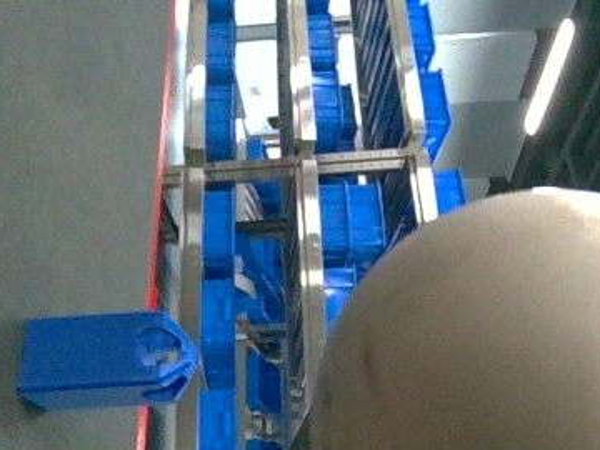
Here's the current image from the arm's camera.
The z-distance from the camera to the surface at (379, 439) is 7.3 cm.
Comparing the surface at (87, 255) and the surface at (97, 350), the more distant object is the surface at (87, 255).
The surface at (24, 349) is at a depth of 41.8 cm.
Relative to the camera, the surface at (62, 42) sits at a depth of 52.3 cm.
In this image, the depth of the surface at (379, 422) is roughly 7.3 cm.
